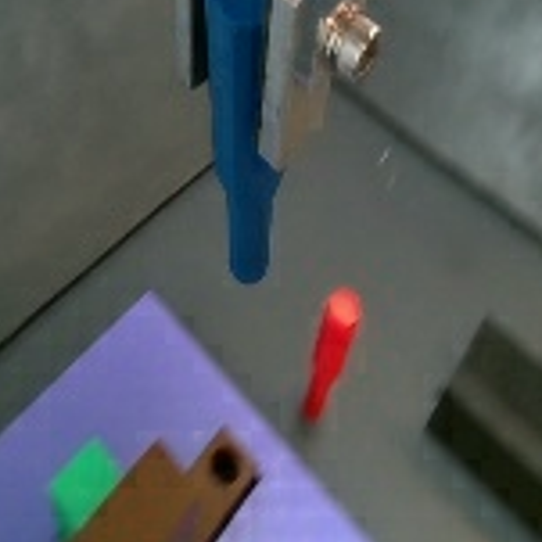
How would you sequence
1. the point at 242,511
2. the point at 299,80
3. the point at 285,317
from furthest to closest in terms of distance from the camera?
the point at 285,317, the point at 242,511, the point at 299,80

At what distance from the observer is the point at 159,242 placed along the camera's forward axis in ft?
1.697

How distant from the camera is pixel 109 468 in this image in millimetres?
295

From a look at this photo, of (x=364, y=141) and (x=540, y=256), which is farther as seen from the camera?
(x=364, y=141)

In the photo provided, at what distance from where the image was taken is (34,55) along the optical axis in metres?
0.441

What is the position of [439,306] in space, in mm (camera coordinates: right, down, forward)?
(153, 24, 535)

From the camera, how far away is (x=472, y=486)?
45.3cm

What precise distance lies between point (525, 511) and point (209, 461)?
23.9 centimetres

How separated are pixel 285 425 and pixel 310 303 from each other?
96 millimetres

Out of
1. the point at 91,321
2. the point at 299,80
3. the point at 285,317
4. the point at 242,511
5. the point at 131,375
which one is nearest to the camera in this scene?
the point at 299,80

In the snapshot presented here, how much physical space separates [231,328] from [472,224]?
10.83 inches

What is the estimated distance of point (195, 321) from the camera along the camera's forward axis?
1.579 ft

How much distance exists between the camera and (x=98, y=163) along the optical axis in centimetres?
48.4

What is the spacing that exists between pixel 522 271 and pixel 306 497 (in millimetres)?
325

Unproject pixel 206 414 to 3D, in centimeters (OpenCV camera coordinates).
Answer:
(-4.4, 7.1, 38.0)

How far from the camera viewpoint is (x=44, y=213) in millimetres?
451

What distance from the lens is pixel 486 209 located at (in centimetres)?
61.3

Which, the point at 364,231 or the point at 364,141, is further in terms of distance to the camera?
the point at 364,141

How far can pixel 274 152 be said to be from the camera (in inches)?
5.34

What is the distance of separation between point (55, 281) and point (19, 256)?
0.112 ft

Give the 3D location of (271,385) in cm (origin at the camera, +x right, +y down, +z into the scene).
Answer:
(-0.1, 6.9, 46.3)

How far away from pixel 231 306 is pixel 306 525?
0.576 feet

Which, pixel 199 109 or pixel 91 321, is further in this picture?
pixel 199 109
